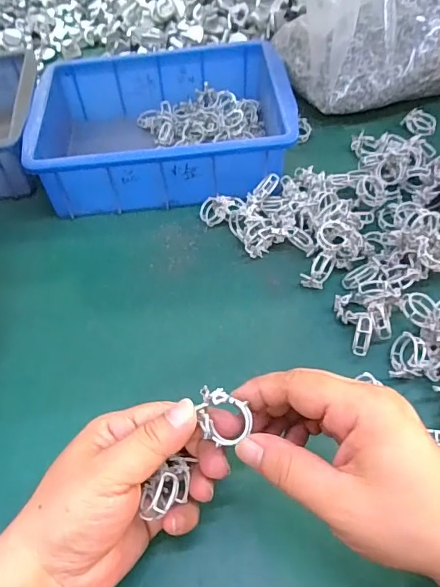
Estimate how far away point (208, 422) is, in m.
0.233
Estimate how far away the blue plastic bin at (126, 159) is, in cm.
47.0
